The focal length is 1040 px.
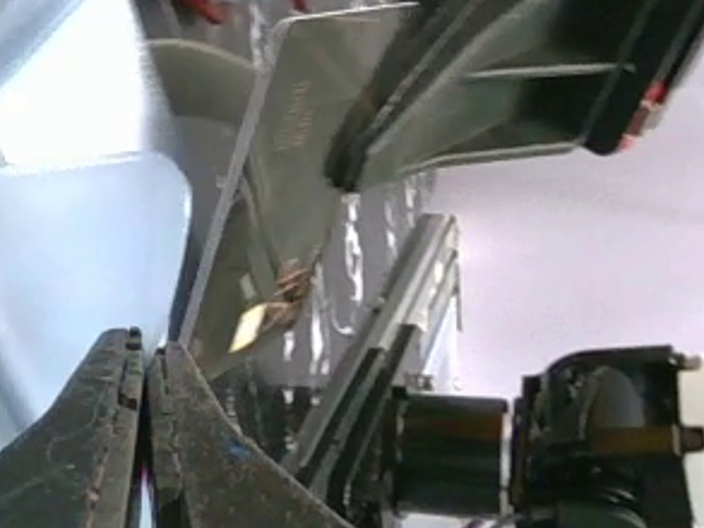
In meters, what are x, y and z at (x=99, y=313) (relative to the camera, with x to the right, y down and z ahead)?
(-0.045, 0.009, 0.180)

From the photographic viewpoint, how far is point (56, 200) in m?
0.17

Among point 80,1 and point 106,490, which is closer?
point 106,490

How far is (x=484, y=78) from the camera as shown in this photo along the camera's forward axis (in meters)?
0.25

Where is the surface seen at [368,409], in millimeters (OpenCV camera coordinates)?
(6, 71, 523)

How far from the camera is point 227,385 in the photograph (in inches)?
12.85

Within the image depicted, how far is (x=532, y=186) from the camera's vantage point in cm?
79.2

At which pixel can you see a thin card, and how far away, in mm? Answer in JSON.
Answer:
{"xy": [308, 109], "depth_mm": 223}

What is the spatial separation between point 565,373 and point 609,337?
0.962ft

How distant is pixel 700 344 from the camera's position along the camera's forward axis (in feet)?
2.65

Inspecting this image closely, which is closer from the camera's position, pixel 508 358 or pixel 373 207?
pixel 373 207

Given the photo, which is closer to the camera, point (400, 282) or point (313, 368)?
point (313, 368)

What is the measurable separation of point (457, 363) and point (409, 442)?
1.016ft

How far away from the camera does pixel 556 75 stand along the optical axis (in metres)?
0.28

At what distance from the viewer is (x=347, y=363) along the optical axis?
0.49 m

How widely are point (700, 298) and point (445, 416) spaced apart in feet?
1.05

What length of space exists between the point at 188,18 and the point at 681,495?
0.33 m

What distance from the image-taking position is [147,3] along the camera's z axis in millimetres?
261
